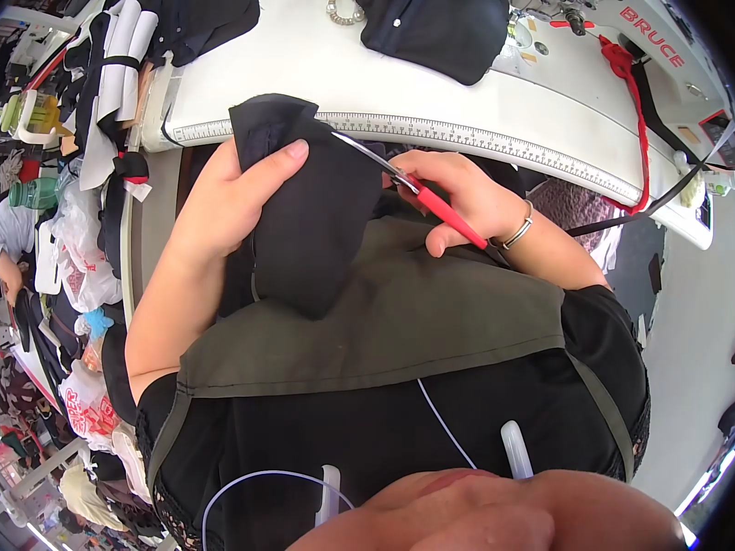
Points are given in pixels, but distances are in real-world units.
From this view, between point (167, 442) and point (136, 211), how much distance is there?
40.1cm

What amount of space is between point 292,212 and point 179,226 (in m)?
0.081

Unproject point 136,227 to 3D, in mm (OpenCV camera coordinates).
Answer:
(-395, -88, 362)

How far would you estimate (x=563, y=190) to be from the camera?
0.786 metres

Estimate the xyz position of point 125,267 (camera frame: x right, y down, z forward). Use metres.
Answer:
(-0.408, -0.017, 0.349)

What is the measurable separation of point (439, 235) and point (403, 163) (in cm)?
6.3

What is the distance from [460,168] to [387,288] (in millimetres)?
118

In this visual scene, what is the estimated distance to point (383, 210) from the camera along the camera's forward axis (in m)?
0.438

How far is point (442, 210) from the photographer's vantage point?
0.212 meters

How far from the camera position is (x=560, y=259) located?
0.254 meters

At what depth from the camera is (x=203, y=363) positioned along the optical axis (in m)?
0.191

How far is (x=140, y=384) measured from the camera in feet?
0.732

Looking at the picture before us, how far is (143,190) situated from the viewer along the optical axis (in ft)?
1.133

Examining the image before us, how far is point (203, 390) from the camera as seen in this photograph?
7.03 inches

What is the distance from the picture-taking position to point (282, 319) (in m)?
0.222

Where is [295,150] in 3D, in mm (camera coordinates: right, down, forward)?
(-44, -78, 160)

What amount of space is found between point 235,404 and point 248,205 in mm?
145
